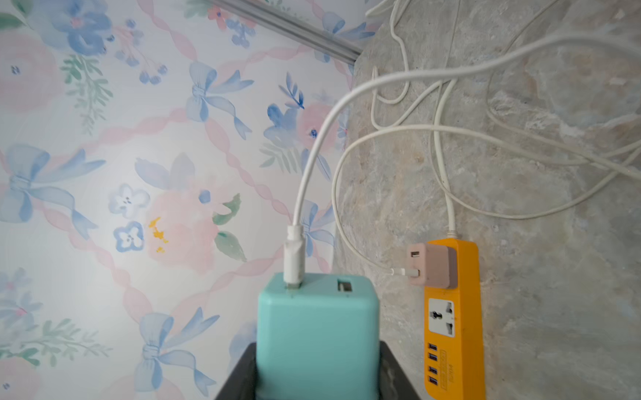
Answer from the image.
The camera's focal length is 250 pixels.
What's the distance between the surface at <391, 231> and the surface at <211, 360>, in cm? Digits only.
=> 47.0
How far do you reckon the surface at <383, 242> is from the surface at <419, 183>, in cm? Digits only.
=> 11.9
What's the depth of the surface at <211, 360> in this frame, in cm? Digits only.
=> 52.5
Find the real distance, not the image one, between the surface at <77, 215> and the surface at <107, 288>. (Unit: cm) Digits only.
=> 14.9
Camera distance of the surface at <77, 215>, in cm? Digits only.
=> 48.2
